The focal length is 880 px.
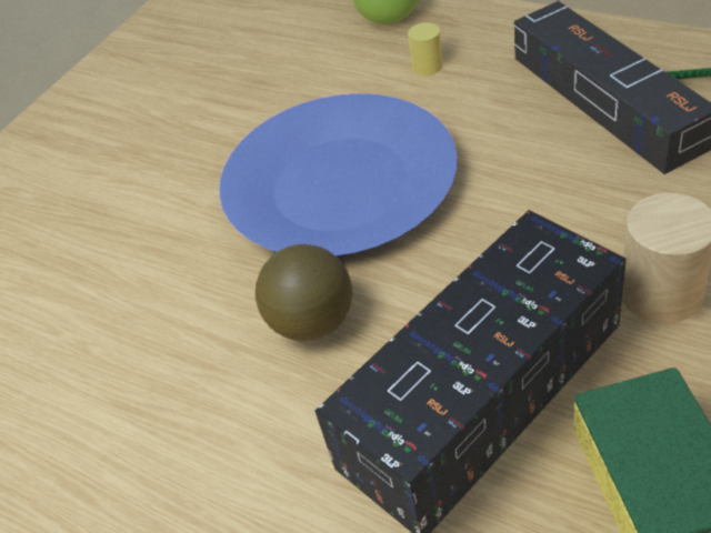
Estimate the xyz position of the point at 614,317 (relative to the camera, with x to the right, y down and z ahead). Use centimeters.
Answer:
(16.8, 3.3, 57.1)

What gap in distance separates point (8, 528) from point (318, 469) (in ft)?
0.654

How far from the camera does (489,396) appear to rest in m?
0.484

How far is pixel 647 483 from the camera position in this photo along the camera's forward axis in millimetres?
469

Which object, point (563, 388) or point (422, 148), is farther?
point (422, 148)

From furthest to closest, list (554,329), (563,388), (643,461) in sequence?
1. (563,388)
2. (554,329)
3. (643,461)

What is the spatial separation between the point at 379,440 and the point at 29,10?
220.3 centimetres

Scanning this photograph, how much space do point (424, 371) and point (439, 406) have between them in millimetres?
25

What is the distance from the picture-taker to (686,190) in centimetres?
65.9

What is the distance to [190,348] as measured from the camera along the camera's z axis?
631 mm

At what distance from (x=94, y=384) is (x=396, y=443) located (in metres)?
0.253

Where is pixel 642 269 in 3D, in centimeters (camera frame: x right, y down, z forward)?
(18.1, 0.2, 55.5)

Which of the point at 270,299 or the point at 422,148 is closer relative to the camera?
the point at 270,299

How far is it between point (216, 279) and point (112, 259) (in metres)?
0.095

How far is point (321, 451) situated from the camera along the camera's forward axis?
1.828ft

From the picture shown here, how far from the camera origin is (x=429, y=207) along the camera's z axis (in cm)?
66.2

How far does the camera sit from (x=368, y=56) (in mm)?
839

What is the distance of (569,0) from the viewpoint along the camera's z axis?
198.5 cm

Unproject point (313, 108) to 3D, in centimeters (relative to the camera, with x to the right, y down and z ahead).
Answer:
(-3.6, -13.8, 76.8)

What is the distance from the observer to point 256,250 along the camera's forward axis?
2.254ft

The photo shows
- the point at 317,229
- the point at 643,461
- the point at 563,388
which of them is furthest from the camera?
the point at 317,229

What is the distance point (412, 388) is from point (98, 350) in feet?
0.867
